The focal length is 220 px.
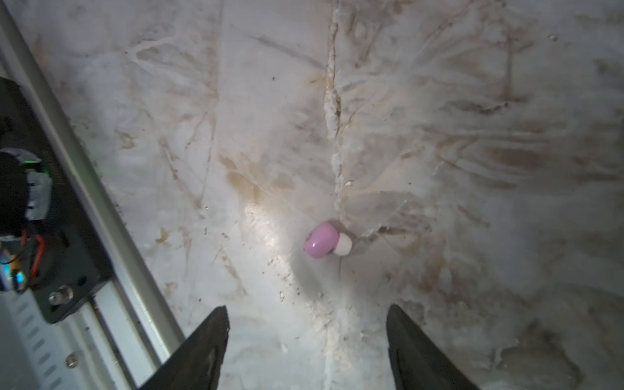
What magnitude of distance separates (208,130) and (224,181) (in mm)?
37

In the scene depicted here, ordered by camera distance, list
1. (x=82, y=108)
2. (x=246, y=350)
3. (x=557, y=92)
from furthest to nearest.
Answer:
(x=82, y=108) > (x=246, y=350) > (x=557, y=92)

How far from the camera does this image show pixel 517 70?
0.117 metres

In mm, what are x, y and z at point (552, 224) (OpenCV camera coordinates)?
(127, 15, 113)

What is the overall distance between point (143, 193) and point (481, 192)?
22.7 cm

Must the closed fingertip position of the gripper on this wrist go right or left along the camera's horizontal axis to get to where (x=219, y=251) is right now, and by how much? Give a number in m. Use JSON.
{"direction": "left", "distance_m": 0.062}

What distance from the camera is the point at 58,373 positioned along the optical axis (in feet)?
0.587

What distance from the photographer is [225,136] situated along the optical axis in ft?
0.504

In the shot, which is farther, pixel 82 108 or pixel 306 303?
pixel 82 108

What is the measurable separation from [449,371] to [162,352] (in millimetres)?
189

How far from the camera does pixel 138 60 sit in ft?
0.560

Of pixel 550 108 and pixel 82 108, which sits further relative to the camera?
pixel 82 108

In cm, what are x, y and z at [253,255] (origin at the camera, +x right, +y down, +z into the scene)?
(-3.7, 3.9, 14.8)

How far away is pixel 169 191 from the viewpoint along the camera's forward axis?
0.163m

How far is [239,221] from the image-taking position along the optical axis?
0.493 ft

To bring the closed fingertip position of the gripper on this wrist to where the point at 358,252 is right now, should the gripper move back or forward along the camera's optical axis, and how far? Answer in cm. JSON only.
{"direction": "forward", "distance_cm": 3.8}

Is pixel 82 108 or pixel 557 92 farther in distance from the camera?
pixel 82 108

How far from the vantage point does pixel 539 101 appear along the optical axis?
0.376 feet

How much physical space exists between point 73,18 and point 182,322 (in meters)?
0.255

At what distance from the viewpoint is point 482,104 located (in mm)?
120

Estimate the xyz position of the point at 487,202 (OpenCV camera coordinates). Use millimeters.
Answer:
(98, 4, 119)

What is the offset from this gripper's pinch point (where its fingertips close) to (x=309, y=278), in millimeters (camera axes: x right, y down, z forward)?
(1, 0, 44)

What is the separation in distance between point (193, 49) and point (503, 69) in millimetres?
198

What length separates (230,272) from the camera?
15.1 centimetres

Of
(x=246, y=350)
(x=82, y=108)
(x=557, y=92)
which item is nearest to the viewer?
(x=557, y=92)

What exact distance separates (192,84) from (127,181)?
0.289 ft

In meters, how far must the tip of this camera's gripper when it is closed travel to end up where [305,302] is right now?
0.047
